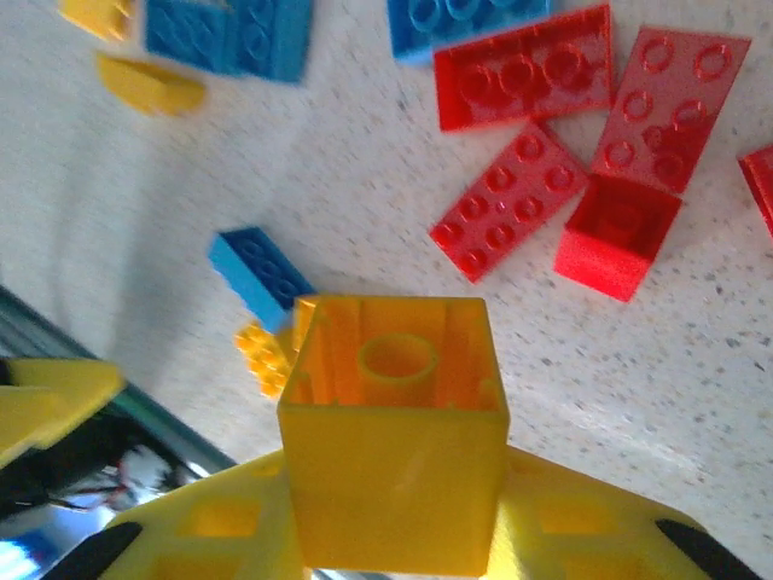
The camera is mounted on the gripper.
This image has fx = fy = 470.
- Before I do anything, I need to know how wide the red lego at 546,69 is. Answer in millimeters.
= 31
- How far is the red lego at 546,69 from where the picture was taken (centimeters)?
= 16.6
